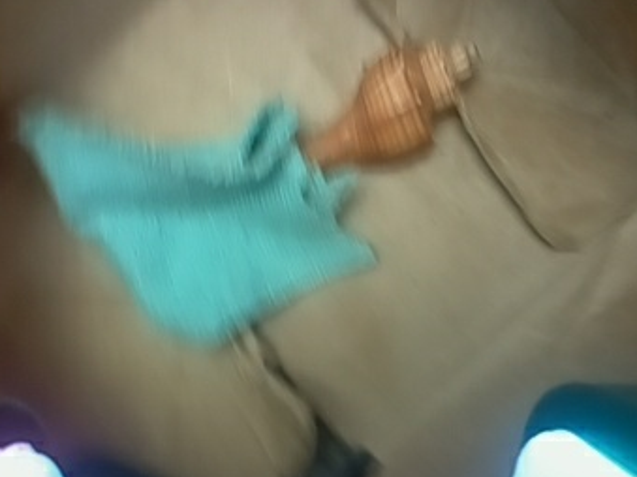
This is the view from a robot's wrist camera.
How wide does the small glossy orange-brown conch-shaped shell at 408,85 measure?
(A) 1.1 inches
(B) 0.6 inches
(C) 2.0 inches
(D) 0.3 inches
(A) 1.1 inches
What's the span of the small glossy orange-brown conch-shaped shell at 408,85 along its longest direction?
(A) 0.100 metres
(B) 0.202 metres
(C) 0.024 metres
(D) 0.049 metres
(D) 0.049 metres
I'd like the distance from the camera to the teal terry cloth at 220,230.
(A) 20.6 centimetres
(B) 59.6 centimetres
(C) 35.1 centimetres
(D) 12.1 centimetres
(A) 20.6 centimetres
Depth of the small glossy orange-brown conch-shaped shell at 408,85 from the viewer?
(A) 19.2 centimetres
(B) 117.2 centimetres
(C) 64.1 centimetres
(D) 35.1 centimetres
(A) 19.2 centimetres
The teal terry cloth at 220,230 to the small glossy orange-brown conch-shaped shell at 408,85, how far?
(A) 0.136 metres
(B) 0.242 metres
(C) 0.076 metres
(C) 0.076 metres
